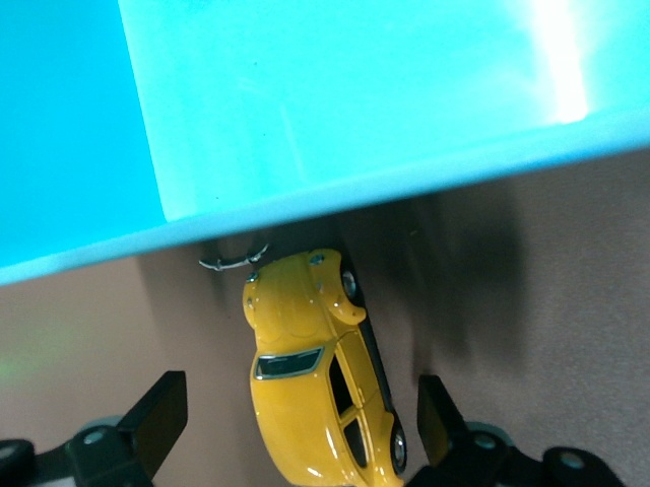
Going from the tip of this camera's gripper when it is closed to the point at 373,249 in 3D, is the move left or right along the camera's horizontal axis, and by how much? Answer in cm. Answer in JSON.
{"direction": "right", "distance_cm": 2.8}

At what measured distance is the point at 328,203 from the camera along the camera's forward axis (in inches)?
4.04

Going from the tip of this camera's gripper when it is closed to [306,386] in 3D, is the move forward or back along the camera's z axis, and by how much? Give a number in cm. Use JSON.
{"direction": "back", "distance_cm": 2.6}

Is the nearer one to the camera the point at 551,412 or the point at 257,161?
the point at 551,412

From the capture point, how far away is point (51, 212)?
14.7cm

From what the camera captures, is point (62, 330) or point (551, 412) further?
point (62, 330)

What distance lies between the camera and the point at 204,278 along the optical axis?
0.640 feet

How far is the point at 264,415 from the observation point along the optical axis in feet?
0.473

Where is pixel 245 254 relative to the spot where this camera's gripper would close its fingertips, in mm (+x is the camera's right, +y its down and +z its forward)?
(-28, -59, 20)

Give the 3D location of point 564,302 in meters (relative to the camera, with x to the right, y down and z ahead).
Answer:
(0.079, 0.018, 0.130)

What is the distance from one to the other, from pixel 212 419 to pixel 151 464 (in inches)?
3.47

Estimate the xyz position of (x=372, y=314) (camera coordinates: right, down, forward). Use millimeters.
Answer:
(18, 27, 163)

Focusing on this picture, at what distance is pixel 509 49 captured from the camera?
127mm

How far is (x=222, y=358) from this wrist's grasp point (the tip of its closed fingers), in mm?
54

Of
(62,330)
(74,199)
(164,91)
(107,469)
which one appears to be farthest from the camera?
(62,330)

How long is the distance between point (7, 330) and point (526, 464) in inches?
12.93

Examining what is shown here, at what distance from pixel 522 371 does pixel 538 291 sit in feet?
0.098

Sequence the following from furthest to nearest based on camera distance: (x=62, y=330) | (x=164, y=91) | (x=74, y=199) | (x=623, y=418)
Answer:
(x=62, y=330)
(x=164, y=91)
(x=74, y=199)
(x=623, y=418)

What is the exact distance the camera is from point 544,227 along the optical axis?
13.0cm

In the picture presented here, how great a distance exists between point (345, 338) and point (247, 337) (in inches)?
2.40

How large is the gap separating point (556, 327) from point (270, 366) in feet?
0.334

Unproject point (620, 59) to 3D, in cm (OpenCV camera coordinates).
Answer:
(8.6, -5.6, 11.6)

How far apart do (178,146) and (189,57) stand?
0.040m

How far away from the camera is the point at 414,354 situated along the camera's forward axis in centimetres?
15.7

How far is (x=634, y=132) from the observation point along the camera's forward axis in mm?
76

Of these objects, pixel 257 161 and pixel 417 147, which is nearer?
pixel 417 147

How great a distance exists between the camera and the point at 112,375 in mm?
235
